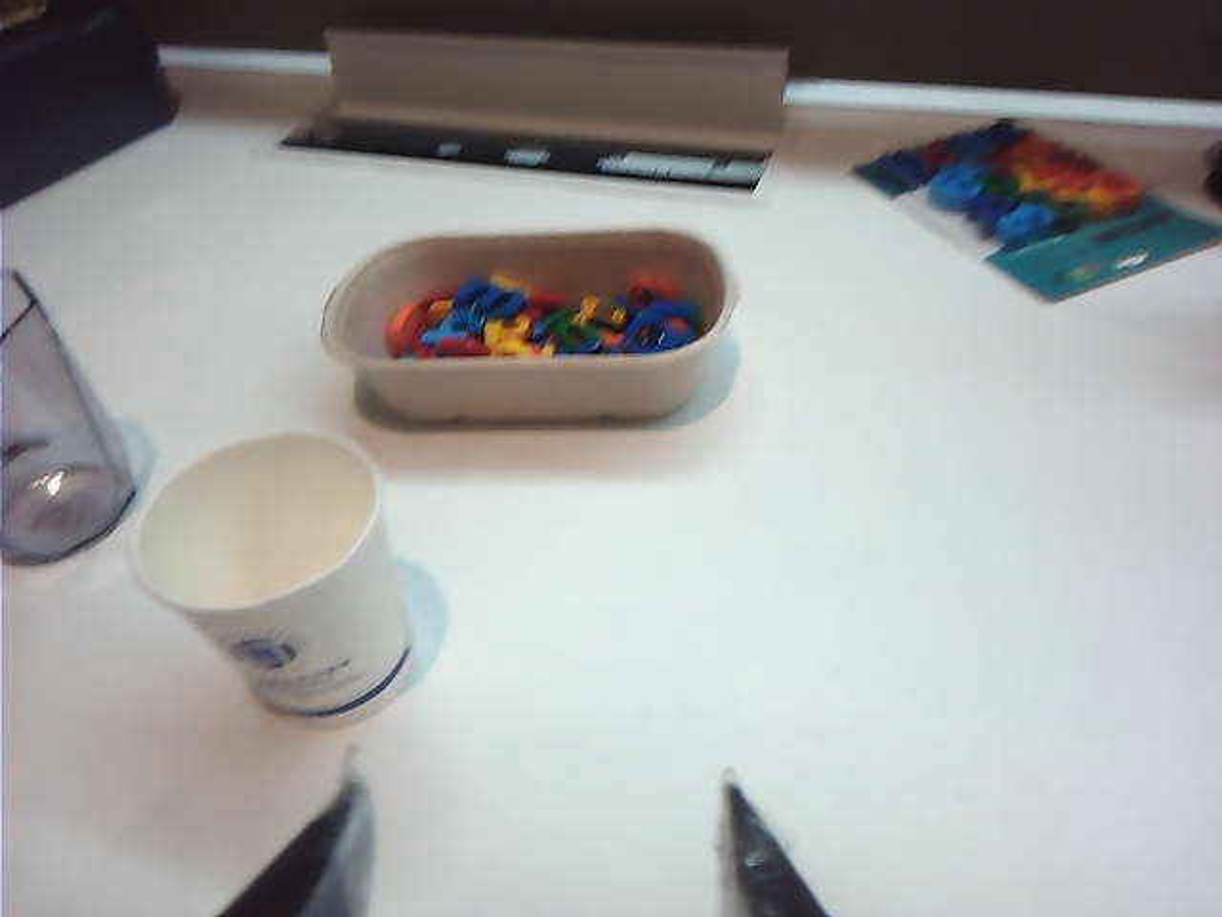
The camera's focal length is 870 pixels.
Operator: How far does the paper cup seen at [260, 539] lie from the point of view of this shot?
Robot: 30.4 cm.
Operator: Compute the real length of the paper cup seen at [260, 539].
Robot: 9.2 cm.
